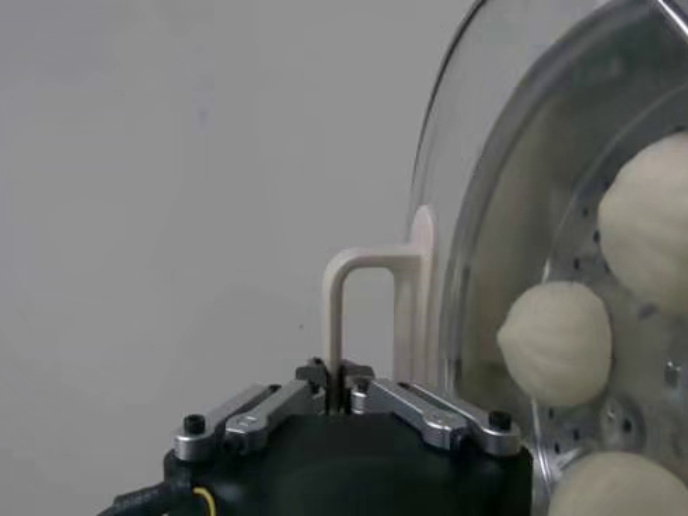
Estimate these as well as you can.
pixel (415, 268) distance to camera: 23.1 cm.
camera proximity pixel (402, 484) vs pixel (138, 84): Pixel (402, 484).
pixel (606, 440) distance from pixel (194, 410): 41.3 cm.
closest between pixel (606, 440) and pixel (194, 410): Pixel (606, 440).
